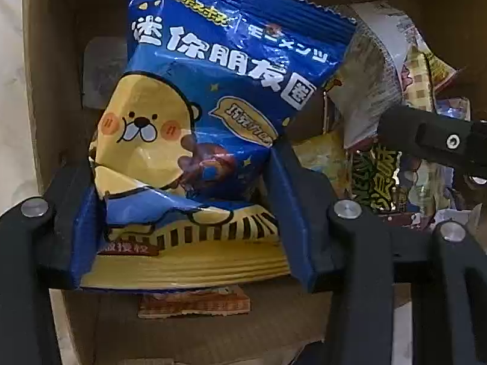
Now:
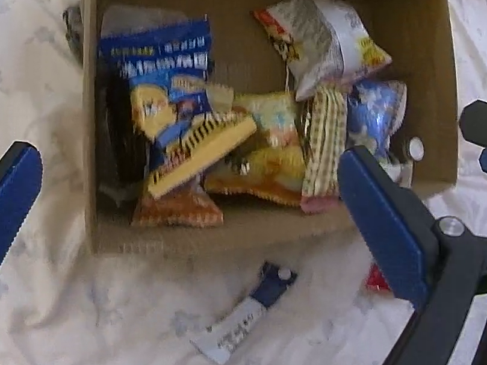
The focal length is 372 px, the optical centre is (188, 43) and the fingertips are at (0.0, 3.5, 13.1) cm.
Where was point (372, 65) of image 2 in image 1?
[435, 84]
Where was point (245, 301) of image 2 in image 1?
out of view
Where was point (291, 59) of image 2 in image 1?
[331, 87]
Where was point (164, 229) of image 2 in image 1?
[178, 320]
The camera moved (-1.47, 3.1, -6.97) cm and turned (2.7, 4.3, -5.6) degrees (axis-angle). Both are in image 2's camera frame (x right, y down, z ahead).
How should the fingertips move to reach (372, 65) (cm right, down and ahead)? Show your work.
Same point in image 1: (435, 84)
Lens distortion: too large to triangulate
Depth by eye ≈ 26.9 cm
Right of the camera ≈ 14.6 cm
Down from the camera ≈ 1.7 cm
Offset = (right, down, depth) − fingertips = (14.6, 1.7, 26.9) − (0.0, 3.5, 13.1) = (14.6, -1.8, 13.8) cm
Between the fingers? no
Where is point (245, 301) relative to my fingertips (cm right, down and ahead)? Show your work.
Same point in image 1: out of view, so can't triangulate
Depth by eye ≈ 21.4 cm
Right of the camera ≈ 4.0 cm
Down from the camera ≈ 18.2 cm
Offset = (right, down, depth) − fingertips = (4.0, 18.2, 21.4) − (0.0, 3.5, 13.1) = (4.0, 14.7, 8.3) cm
Between the fingers? no
